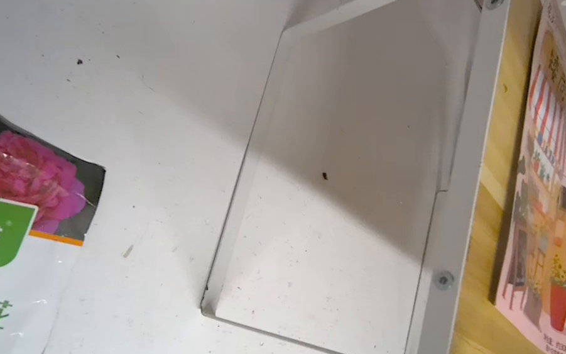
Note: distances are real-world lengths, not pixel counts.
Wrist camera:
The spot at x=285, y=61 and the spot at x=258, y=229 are 0.12 m apart.
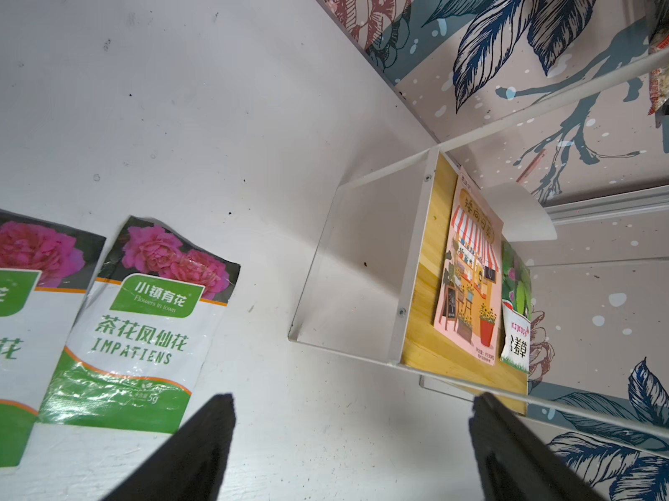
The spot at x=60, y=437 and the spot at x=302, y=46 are 0.45 m apart.
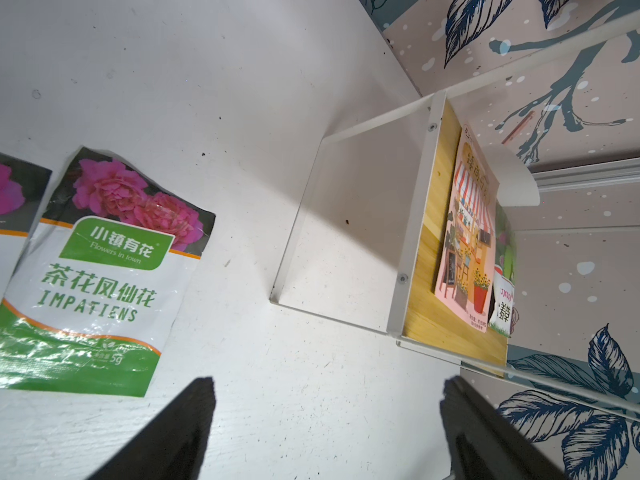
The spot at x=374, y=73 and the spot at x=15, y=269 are 0.47 m apart.
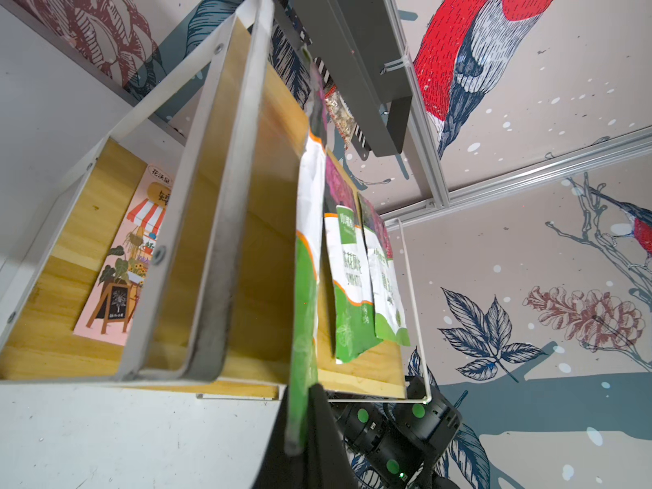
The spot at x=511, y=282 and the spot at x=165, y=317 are 0.75 m apart.
